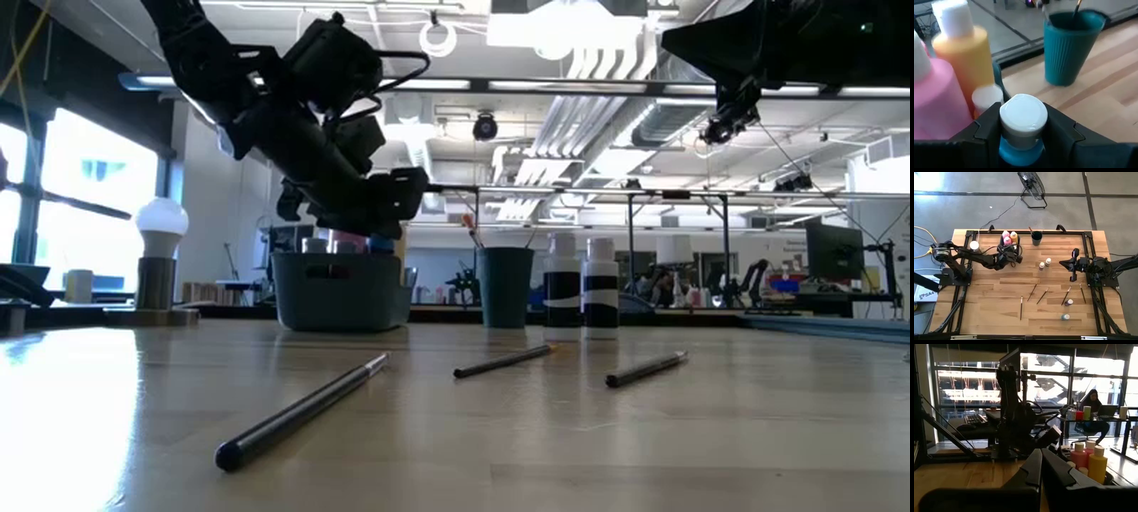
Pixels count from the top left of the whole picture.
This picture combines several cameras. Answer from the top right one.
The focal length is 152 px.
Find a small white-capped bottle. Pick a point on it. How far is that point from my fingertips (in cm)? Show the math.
Where the fingertips would meet: pixel (1019, 111), depth ~ 11.0 cm
Small white-capped bottle: pixel (987, 97), depth ~ 12.4 cm
Ahead = object depth - fingertip depth = 12.4 - 11.0 = 1.4 cm
Right of the fingertips ~ -2.5 cm
Down from the fingertips ~ -0.9 cm
Distance = sqrt(ahead**2 + right**2 + down**2) = sqrt(1.4**2 + (-2.5)**2 + (-0.9)**2) = 3.0 cm
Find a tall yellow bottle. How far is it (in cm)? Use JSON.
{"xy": [963, 55], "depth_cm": 11.7}
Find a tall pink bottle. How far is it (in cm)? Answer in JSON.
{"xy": [916, 93], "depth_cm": 7.9}
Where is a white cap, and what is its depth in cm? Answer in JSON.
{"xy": [1023, 122], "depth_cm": 7.8}
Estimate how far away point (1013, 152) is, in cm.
8.9
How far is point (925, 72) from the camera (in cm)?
8.5
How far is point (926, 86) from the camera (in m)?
0.083
